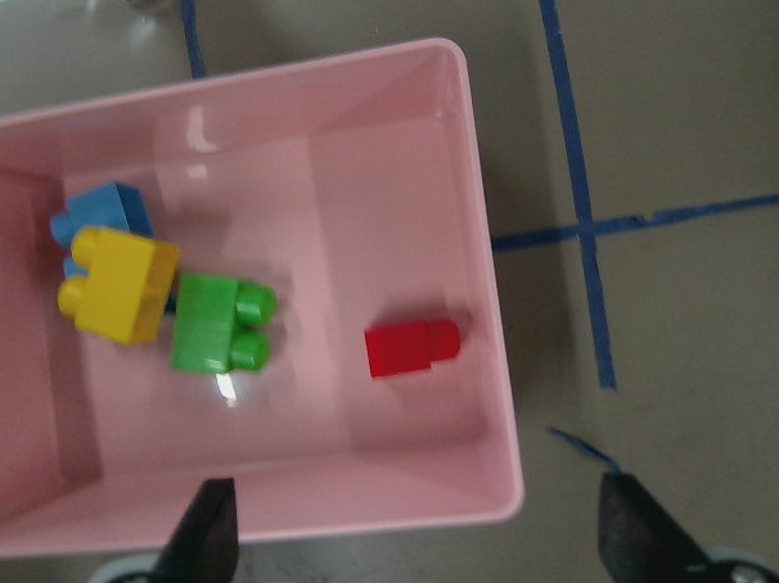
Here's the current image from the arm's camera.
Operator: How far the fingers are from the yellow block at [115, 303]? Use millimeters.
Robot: That's about 258 millimeters.
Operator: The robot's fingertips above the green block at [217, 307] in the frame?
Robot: No.
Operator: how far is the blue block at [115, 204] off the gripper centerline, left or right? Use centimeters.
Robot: 18.0 centimeters left, approximately.
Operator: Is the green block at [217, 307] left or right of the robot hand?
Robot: That's left.
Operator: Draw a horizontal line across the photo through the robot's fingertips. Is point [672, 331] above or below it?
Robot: Point [672, 331] appears above the robot's fingertips in the photo.
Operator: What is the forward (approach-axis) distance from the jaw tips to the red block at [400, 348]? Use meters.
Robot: 0.209 meters.
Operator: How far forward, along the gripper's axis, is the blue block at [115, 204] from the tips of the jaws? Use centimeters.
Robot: Something like 24.1 centimeters.
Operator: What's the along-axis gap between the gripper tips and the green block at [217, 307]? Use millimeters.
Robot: That'd be 220 millimeters.
